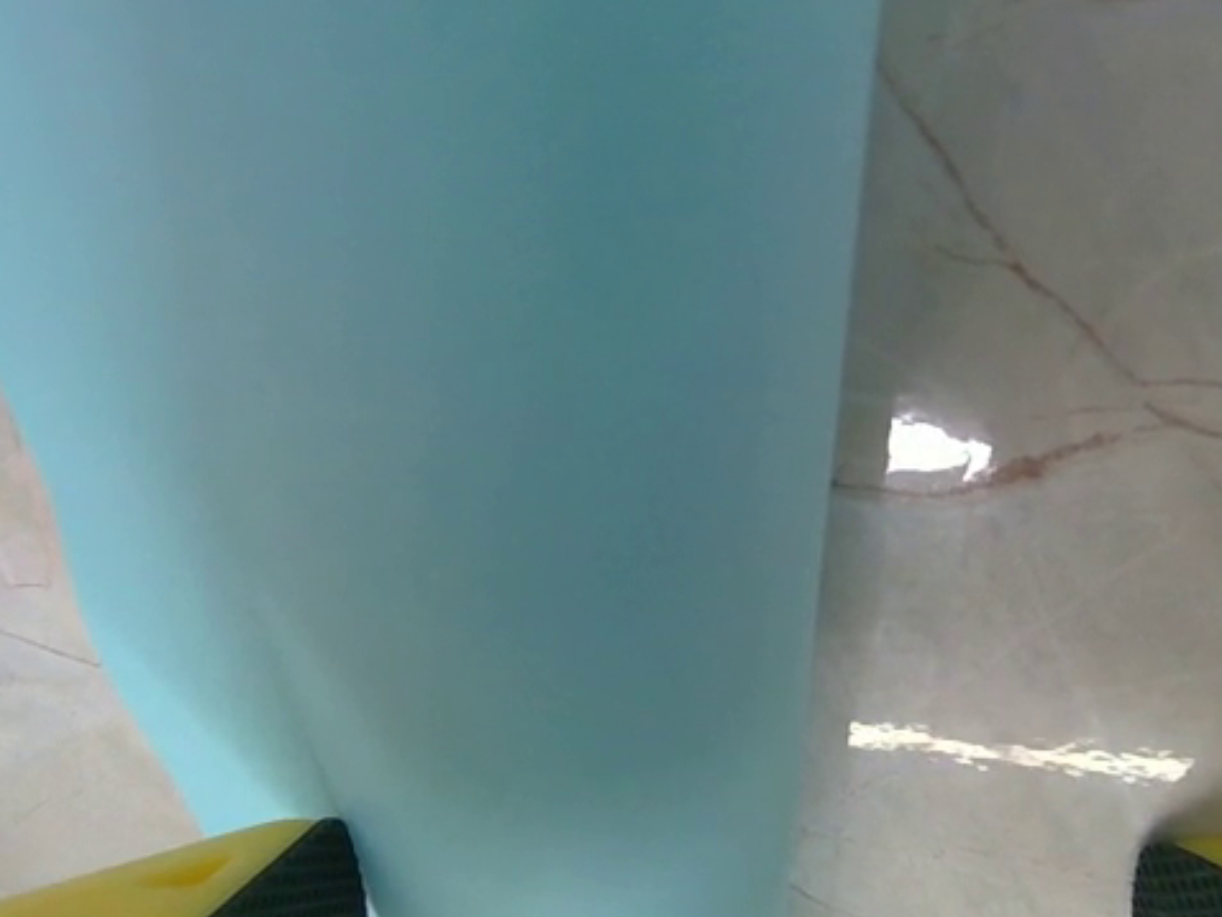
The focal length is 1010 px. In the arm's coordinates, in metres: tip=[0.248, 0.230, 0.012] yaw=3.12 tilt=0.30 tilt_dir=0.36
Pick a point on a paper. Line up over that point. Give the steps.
Paper: pixel (452, 382)
Where the gripper would land: (779, 814)
Gap right in the picture ~ -0.026 m
Gap up in the picture ~ 0.044 m
Picture right, in the arm's axes = (cos(yaw), sin(yaw)) = (cos(3.12), sin(3.12)) = (-1.000, 0.022)
Picture up, in the arm's axes = (-sin(yaw), cos(yaw)) = (-0.022, -1.000)
Move = gap right * picture right + gap up * picture up = -0.026 * (-1.000, 0.022) + 0.044 * (-0.022, -1.000) = (0.025, -0.045) m
Goal = tip + move = (0.248, 0.230) + (0.025, -0.045) = (0.273, 0.185) m
Distance to move = sqrt(0.025**2 + (-0.045)**2) = 0.051 m
Already lined up (within 0.02 m)? 0.051 >= 0.02, so no
